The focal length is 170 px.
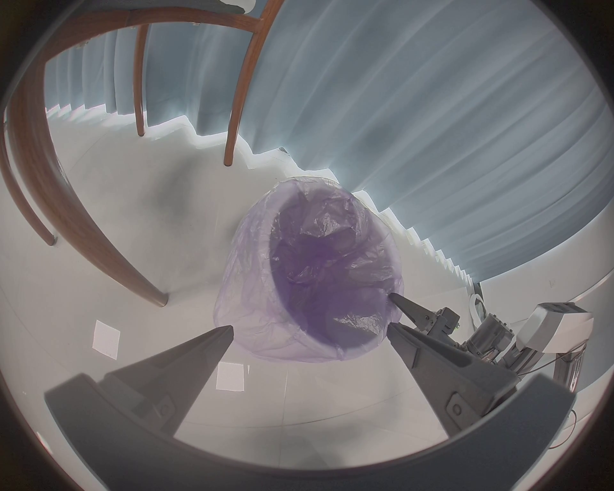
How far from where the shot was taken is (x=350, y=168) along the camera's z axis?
25.96 inches

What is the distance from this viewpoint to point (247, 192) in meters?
0.473

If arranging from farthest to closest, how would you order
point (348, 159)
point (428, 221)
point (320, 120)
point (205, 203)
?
point (428, 221) → point (348, 159) → point (320, 120) → point (205, 203)

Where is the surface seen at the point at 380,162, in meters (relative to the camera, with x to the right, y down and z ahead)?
(0.276, -0.321, 0.550)

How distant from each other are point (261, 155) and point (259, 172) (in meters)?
0.096

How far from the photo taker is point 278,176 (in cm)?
55.7

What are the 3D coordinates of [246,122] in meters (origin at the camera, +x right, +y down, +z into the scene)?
(-0.202, -0.418, 0.454)

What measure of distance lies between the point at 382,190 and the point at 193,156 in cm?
79.3

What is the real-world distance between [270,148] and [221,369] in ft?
2.212

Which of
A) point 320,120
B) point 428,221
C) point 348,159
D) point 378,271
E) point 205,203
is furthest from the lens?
point 428,221

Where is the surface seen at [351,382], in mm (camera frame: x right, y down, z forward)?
(134, 404, 401)

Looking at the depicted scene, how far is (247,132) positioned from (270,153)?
131mm

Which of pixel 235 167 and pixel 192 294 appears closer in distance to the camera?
pixel 192 294

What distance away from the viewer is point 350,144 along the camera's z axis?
528 mm

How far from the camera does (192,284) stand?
0.315 metres

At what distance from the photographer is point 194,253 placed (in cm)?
34.1

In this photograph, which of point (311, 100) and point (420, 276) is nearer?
point (311, 100)

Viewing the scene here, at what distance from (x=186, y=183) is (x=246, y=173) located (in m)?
0.189

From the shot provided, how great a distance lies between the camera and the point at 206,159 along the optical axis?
44.4 cm

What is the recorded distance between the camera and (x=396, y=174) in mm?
638

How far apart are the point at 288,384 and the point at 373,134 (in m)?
0.829

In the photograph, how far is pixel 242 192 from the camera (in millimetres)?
463

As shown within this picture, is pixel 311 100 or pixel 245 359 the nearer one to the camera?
pixel 245 359
